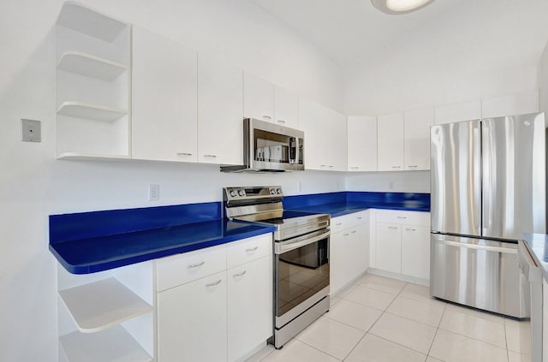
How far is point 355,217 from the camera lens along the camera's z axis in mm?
3070

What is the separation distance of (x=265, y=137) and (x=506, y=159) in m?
2.12

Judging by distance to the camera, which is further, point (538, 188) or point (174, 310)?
point (538, 188)

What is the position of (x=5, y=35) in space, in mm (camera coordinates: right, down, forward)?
(-1381, -749, 1365)

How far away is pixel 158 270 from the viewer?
4.29ft

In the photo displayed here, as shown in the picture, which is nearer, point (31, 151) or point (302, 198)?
point (31, 151)

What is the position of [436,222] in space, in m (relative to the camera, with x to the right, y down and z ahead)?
(1.66, 0.43, 2.72)

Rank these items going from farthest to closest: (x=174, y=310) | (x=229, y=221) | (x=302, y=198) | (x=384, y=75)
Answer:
1. (x=384, y=75)
2. (x=302, y=198)
3. (x=229, y=221)
4. (x=174, y=310)

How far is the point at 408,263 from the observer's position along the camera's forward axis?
3.14 metres

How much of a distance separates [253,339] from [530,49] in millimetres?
4017

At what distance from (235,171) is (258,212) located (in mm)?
471

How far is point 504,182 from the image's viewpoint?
2.34m

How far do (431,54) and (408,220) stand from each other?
2203mm

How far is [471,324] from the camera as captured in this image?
7.48 ft

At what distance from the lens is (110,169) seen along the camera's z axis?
1698mm

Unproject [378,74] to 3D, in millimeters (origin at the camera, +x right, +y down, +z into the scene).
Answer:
(1551, -1570, 3924)

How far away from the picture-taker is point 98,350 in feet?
4.52

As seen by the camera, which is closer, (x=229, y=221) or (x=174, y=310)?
(x=174, y=310)

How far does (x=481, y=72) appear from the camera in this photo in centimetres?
315

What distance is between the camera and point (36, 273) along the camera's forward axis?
1.45 metres

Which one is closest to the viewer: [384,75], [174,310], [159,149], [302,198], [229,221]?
[174,310]

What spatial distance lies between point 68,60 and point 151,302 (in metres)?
1.33

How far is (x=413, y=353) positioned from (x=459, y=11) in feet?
12.4
